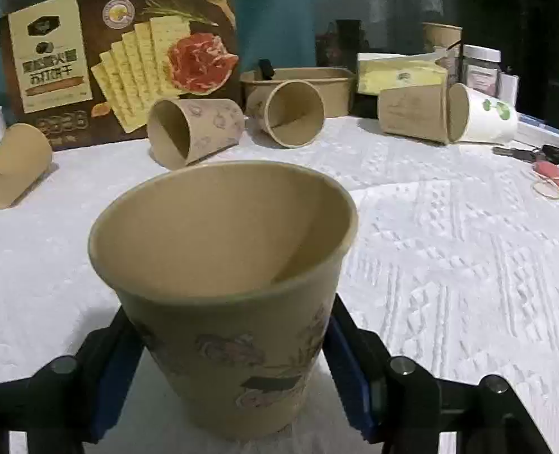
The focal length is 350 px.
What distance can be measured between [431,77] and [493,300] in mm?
335

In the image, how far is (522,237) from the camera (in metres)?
0.216

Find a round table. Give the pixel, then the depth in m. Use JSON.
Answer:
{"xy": [478, 281], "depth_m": 0.184}

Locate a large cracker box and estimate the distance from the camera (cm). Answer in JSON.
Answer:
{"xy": [120, 51], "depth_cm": 35.4}

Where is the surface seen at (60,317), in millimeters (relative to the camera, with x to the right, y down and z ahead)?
(-122, 54, 162)

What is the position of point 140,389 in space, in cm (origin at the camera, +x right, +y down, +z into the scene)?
(-5.9, 7.4, 13.2)

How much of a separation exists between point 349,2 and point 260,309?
3.205ft

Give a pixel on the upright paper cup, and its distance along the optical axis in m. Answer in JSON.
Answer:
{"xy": [226, 281], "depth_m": 0.132}

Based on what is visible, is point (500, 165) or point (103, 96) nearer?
point (500, 165)

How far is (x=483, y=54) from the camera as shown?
1.398 ft

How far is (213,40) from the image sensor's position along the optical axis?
0.375 meters

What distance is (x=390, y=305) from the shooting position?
0.175m

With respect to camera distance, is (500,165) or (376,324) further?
(500,165)

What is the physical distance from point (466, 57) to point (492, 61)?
44 mm

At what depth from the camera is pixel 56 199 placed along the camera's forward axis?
0.280m

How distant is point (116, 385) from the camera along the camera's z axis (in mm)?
79

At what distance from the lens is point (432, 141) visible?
1.242 ft

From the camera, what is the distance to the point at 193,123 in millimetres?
297

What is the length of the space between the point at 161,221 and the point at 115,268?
0.099ft

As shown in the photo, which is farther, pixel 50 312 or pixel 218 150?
pixel 218 150
